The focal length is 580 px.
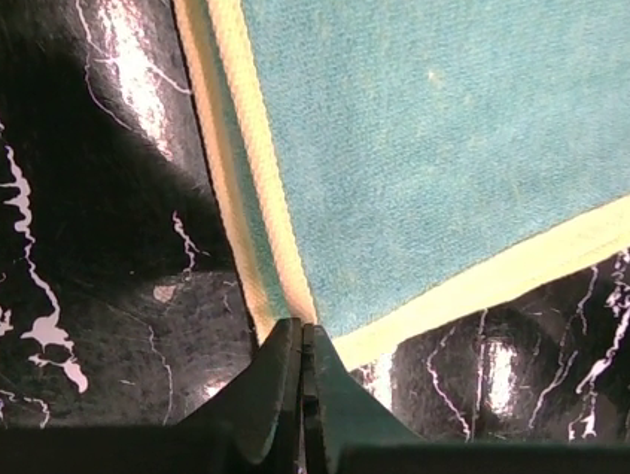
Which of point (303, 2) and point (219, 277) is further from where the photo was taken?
point (219, 277)

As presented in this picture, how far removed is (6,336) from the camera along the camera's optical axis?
0.468ft

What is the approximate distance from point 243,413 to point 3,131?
86 mm

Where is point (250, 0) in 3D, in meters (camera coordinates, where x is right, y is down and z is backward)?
(-0.015, -0.054, -0.134)

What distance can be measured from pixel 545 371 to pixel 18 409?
0.698 feet

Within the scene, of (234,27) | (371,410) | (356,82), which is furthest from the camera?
(356,82)

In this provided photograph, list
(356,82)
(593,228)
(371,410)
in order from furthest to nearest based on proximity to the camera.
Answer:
(593,228) → (356,82) → (371,410)

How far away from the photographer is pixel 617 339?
0.28 metres

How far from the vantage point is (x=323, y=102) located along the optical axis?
0.494ft

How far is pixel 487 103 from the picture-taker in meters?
0.17

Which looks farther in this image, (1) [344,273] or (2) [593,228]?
(2) [593,228]

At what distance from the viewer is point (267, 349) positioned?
11.7 centimetres

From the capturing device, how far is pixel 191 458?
0.03 metres

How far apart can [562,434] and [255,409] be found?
0.836 ft

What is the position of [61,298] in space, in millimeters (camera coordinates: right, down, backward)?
(-64, 16, -145)

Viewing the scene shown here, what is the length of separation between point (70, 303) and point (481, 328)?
0.15 meters

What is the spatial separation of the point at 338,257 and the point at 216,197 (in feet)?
0.13

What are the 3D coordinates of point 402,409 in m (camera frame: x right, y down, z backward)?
(0.034, 0.067, -0.224)

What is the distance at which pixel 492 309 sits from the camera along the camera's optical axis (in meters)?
0.22

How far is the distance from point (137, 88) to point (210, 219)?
3.9cm

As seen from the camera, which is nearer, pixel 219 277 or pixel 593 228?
pixel 219 277

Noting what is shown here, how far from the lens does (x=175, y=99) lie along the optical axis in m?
0.14

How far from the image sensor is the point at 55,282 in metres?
0.14
